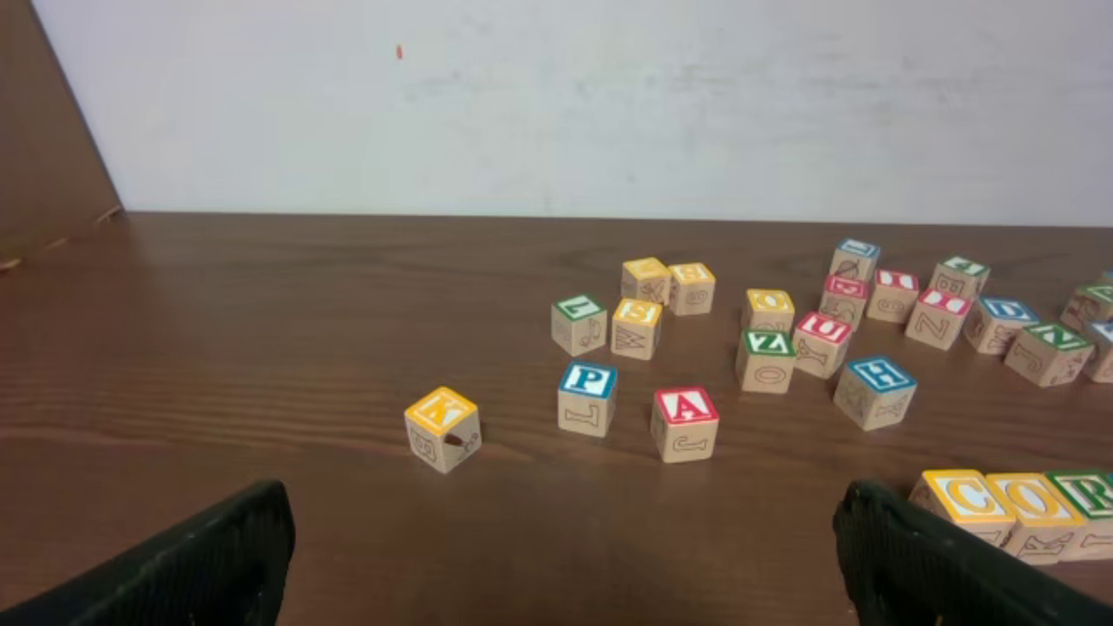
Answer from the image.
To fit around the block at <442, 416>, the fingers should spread 0.045 m.
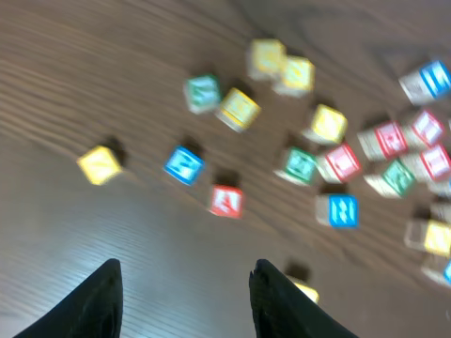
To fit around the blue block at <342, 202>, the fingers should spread 0.031 m.
